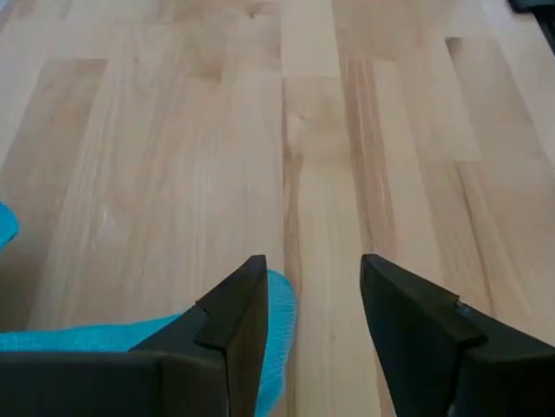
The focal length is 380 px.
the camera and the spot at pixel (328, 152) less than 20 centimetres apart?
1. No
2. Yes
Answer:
1.
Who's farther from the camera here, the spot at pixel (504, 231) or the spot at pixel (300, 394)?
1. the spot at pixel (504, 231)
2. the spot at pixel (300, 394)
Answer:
1.
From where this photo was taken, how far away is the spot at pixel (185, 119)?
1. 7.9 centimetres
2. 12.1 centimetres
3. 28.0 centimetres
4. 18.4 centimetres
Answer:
3.
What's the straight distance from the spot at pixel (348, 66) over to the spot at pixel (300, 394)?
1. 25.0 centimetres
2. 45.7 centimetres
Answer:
1.
